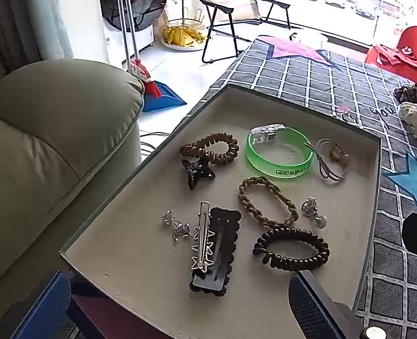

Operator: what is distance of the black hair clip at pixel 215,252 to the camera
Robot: Approx. 0.228 metres.
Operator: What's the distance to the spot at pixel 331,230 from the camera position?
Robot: Approx. 0.254 metres.
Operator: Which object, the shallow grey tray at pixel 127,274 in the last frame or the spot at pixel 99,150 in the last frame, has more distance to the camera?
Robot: The spot at pixel 99,150 in the last frame.
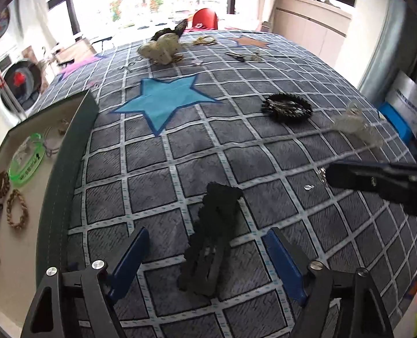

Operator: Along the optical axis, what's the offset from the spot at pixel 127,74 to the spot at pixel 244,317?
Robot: Approx. -0.171 metres.
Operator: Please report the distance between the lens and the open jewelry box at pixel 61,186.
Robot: Approx. 0.112 metres.
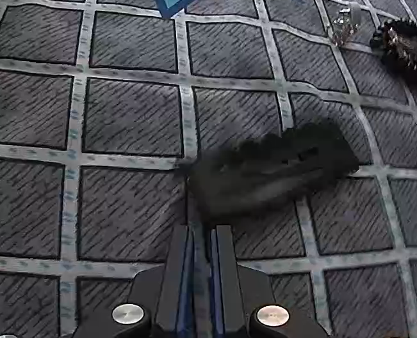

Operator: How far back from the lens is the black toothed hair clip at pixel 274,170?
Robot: Approx. 0.150 metres.
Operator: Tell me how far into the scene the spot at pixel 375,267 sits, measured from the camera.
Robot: Approx. 0.147 metres.
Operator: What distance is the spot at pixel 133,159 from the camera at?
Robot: Approx. 0.142 metres.
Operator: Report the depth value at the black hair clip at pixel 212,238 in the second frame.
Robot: Approx. 0.114 metres.
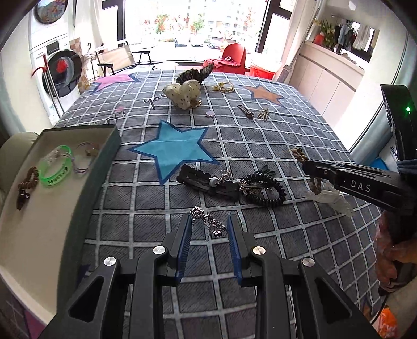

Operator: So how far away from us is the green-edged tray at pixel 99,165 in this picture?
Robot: Approx. 0.177 metres.
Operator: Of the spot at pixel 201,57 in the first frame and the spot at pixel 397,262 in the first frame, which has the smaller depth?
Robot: The spot at pixel 397,262 in the first frame.
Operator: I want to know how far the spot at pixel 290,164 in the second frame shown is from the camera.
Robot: Approx. 0.153 metres.
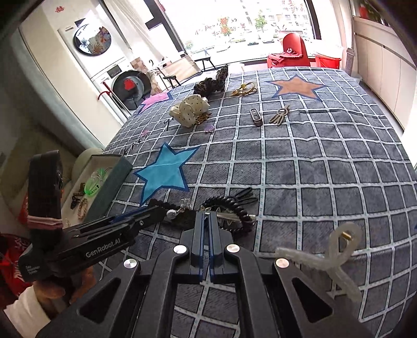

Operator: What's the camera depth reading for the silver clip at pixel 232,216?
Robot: Approx. 0.155 metres.
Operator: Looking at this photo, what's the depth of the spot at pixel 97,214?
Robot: Approx. 0.245 metres.
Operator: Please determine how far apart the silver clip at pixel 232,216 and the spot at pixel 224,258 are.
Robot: Approx. 0.082 metres.
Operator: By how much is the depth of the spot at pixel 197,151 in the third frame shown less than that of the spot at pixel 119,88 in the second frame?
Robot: 0.079 metres.
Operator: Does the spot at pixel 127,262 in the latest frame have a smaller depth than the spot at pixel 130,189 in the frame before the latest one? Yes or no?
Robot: Yes.
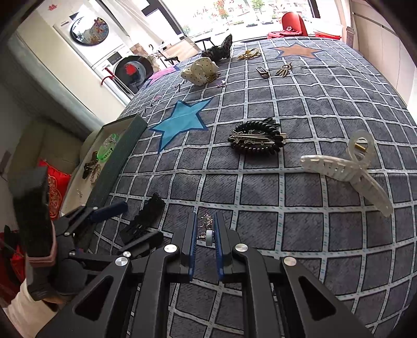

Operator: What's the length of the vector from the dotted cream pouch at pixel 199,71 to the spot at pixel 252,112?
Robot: Approx. 0.175 metres.
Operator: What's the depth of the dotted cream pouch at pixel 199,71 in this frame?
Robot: Approx. 0.285 metres.
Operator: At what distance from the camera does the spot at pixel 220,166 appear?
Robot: Approx. 0.180 metres.
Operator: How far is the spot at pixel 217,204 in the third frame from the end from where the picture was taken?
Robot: Approx. 0.194 metres.
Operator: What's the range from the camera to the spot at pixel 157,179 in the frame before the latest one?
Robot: Approx. 0.257 metres.
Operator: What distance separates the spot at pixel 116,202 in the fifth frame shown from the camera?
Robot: Approx. 0.267 metres.
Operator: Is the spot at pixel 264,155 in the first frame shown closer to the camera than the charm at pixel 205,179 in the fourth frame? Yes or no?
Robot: No.
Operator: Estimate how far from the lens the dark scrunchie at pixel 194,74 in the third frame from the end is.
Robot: Approx. 0.370 metres.
